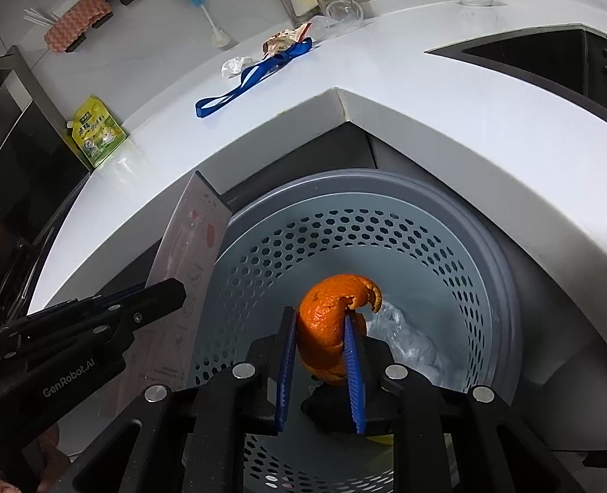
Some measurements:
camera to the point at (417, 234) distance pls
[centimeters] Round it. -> Maybe 22 cm.
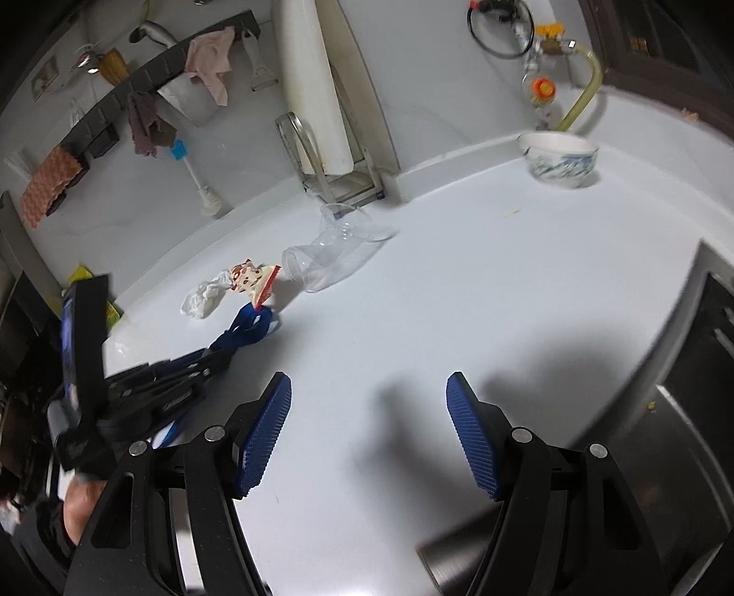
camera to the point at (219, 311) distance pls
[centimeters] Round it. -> Maybe 32 cm.
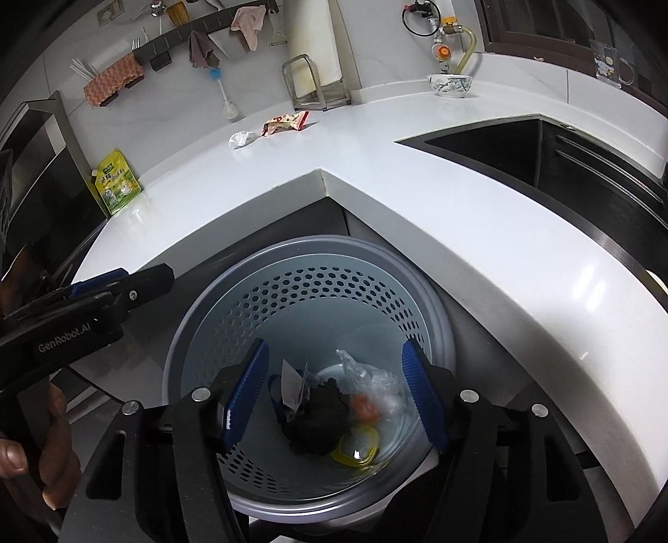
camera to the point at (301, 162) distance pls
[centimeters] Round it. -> Maybe 28 cm.
